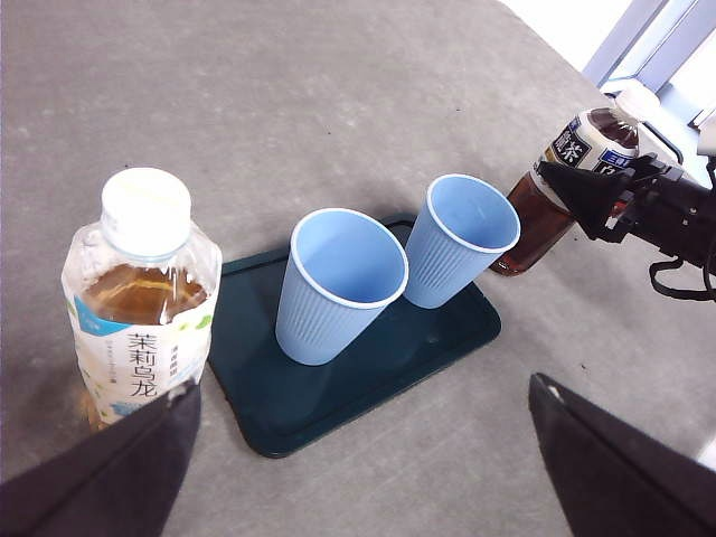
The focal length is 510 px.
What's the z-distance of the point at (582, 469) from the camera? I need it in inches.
3.8 in
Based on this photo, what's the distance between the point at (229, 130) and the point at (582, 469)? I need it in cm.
50.9 cm
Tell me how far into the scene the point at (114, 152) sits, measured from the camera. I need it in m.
0.464 m
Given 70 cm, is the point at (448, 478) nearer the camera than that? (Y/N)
Y
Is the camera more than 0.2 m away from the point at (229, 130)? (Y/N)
Y
